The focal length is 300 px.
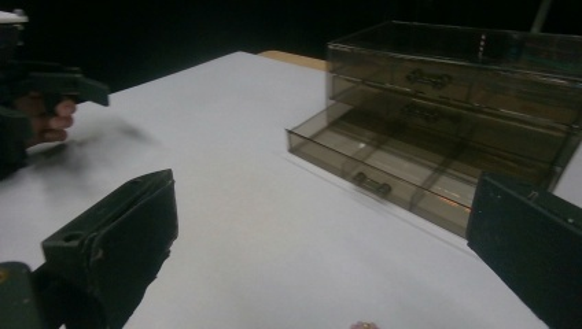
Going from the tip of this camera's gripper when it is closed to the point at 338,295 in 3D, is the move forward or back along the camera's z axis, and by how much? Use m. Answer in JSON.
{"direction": "forward", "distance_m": 0.089}

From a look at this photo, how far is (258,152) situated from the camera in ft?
1.15

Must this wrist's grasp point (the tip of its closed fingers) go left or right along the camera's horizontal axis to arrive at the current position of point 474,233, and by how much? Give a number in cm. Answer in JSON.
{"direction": "right", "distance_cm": 4.1}

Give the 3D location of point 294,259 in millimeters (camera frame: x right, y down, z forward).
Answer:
(3, 73, 228)

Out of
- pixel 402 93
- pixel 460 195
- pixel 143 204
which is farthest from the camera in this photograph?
pixel 402 93

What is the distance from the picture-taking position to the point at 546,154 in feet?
0.77

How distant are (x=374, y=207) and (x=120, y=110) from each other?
0.43 metres

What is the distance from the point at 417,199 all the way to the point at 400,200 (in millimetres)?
18

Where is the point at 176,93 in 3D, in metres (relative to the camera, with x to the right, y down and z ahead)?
(-0.201, -0.124, 0.524)

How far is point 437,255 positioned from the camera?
8.65 inches

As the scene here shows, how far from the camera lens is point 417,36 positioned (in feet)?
1.27

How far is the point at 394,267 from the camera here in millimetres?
215

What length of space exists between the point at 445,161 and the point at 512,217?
0.25m

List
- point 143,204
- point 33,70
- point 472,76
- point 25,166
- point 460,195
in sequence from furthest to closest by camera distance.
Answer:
point 25,166, point 33,70, point 460,195, point 472,76, point 143,204

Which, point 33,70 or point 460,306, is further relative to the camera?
point 33,70

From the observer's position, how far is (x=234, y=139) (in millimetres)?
380

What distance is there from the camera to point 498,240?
0.244ft

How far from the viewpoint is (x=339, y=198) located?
0.28 metres

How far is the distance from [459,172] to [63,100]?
448mm

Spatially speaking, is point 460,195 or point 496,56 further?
point 496,56

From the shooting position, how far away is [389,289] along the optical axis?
0.661ft

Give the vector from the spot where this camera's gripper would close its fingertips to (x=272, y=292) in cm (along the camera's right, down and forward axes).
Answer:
(-2.1, 8.3, 9.5)

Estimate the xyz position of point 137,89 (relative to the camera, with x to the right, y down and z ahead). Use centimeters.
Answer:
(-28.6, -14.0, 55.7)

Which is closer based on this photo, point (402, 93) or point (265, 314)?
point (265, 314)

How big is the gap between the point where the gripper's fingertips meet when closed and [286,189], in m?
0.18

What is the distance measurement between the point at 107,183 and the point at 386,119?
31.3 cm

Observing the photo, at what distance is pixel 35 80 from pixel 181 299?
0.29 m
